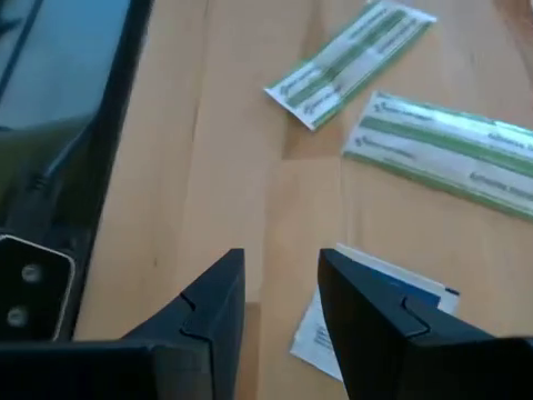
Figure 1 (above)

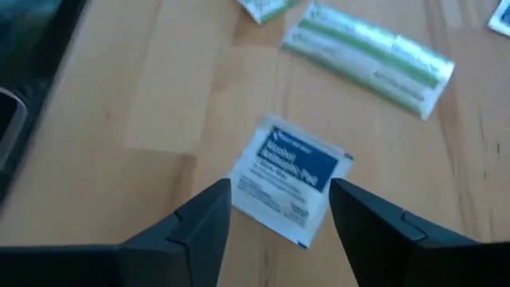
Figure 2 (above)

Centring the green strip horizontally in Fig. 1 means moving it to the left.
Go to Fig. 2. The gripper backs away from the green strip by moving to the left.
